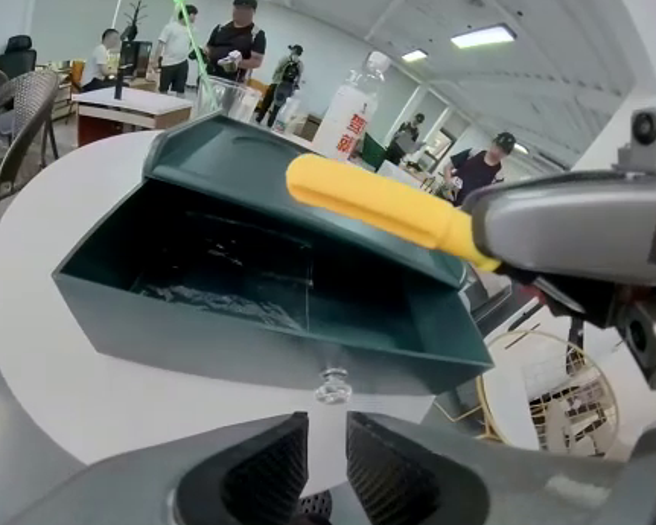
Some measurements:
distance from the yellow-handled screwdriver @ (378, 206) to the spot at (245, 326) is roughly 0.066 m
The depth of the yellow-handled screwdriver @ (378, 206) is 0.085 m.
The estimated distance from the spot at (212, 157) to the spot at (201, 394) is 0.147 m.
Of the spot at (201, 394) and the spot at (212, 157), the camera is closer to the spot at (201, 394).
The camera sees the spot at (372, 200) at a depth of 0.086 m.
